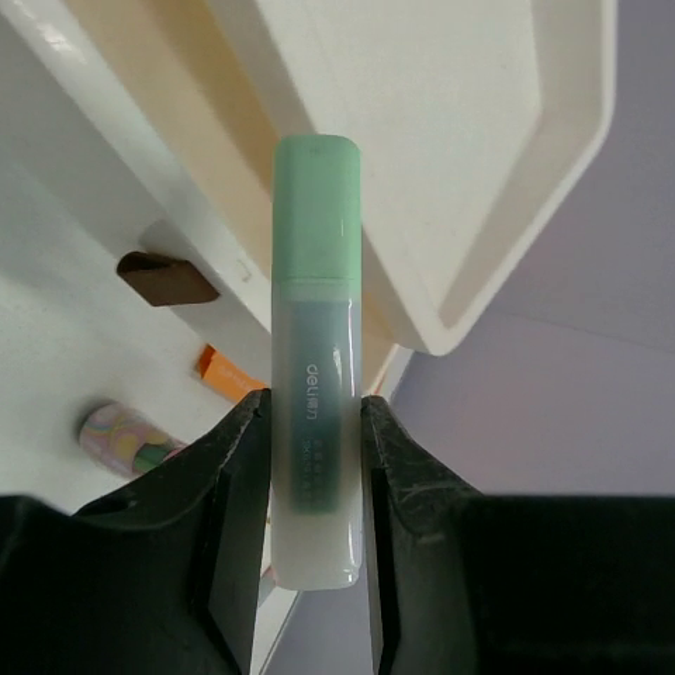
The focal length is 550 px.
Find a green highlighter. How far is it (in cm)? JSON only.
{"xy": [315, 352], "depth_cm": 13.7}
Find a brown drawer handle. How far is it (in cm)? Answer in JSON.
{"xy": [166, 277], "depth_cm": 19.7}
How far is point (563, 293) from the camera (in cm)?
74.3
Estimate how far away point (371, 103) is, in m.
0.206
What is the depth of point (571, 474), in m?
0.728
